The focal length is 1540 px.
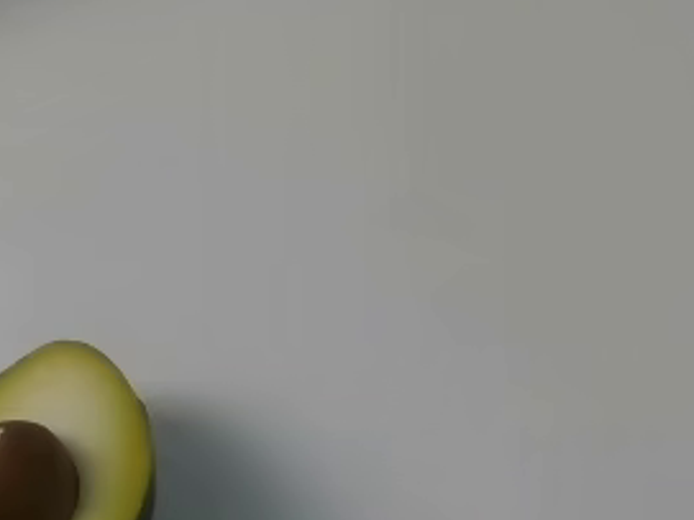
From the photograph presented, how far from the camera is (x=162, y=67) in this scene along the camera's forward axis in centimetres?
50.7

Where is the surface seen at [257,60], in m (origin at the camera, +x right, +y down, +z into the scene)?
(-0.030, -0.067, 0.511)

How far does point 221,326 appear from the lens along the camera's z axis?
446 mm

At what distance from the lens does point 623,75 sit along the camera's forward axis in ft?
1.68

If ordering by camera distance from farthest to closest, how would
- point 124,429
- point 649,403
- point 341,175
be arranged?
1. point 341,175
2. point 649,403
3. point 124,429

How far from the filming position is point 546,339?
44.8 centimetres

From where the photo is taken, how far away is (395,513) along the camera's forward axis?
1.352 feet

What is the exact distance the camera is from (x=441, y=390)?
43.6cm

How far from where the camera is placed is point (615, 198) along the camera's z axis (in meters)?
0.48

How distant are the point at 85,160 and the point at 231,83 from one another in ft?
0.18

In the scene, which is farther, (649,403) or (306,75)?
(306,75)

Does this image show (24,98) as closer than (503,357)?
No

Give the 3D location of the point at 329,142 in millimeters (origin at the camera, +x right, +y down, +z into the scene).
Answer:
(-6, -38, 491)

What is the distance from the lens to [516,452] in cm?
42.5

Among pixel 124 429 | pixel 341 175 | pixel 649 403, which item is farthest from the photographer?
pixel 341 175

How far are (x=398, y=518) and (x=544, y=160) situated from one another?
135 mm

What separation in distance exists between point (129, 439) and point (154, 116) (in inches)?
5.66

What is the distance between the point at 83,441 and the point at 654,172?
0.21 m

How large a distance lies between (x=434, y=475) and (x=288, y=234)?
0.09m

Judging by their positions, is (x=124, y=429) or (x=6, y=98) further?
(x=6, y=98)

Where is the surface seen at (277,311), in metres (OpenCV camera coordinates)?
(-0.020, 0.015, 0.450)

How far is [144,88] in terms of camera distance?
0.50 metres

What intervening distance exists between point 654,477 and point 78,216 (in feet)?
0.61
